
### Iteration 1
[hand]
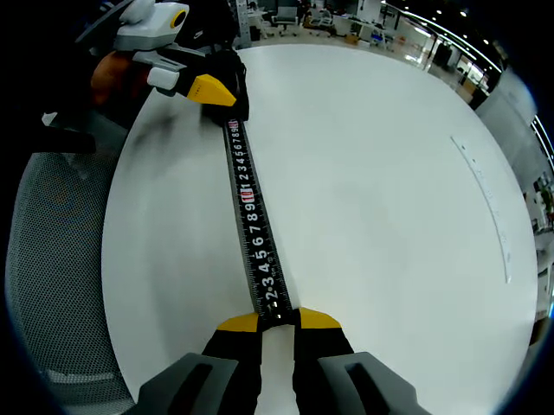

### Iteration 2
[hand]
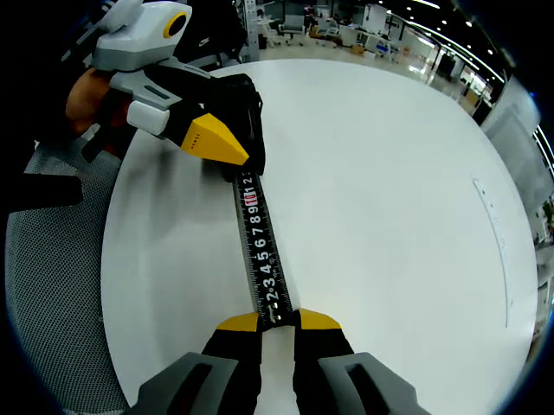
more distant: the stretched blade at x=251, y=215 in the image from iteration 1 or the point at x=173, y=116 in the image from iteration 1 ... The point at x=173, y=116 in the image from iteration 1
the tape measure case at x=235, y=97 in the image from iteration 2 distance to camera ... 12 centimeters
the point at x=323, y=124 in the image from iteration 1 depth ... 19 centimeters
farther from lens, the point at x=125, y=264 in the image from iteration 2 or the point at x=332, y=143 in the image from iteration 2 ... The point at x=332, y=143 in the image from iteration 2
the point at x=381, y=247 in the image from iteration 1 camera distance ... 14 centimeters
